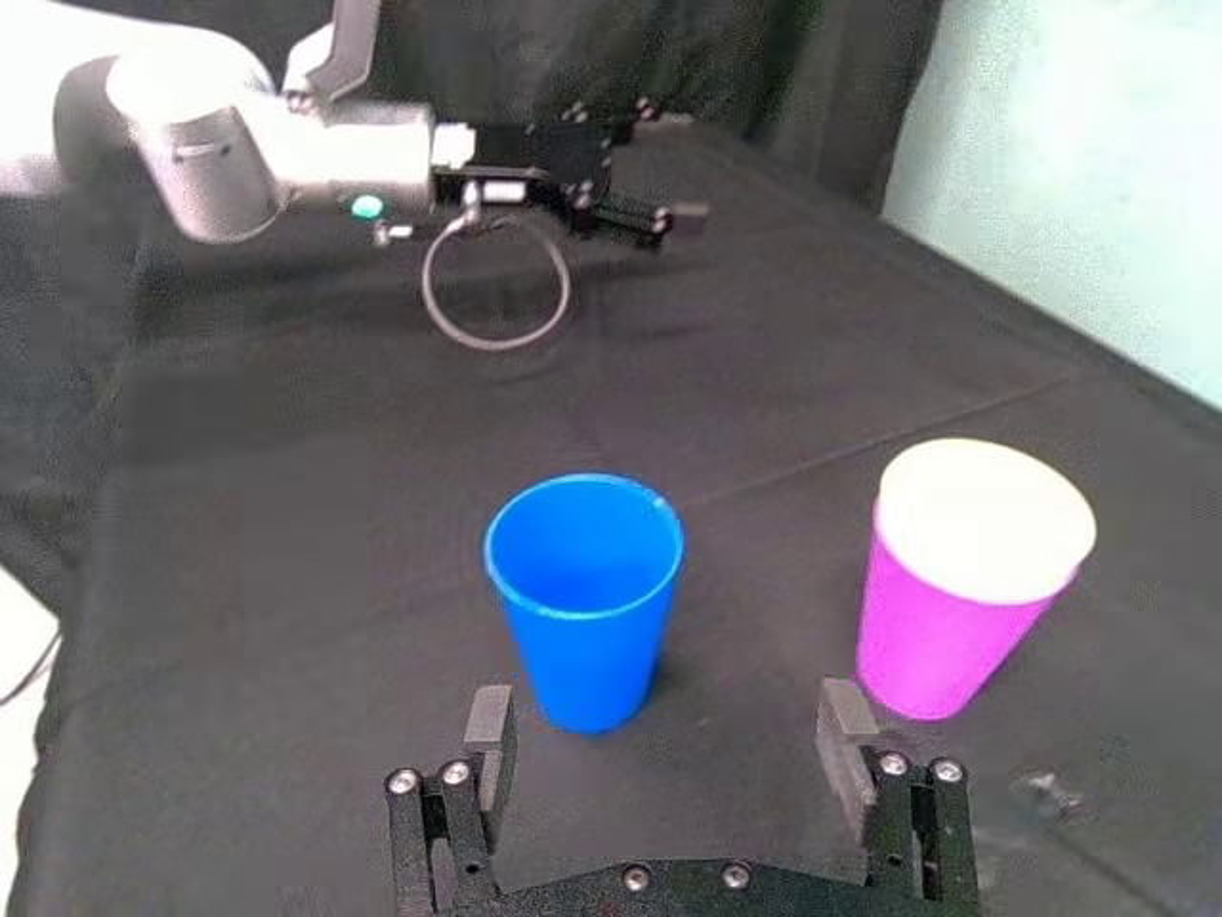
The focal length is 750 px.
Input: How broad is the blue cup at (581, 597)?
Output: 2.3 inches
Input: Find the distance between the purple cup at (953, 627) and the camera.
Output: 9.3 inches
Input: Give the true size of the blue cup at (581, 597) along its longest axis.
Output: 3.5 inches
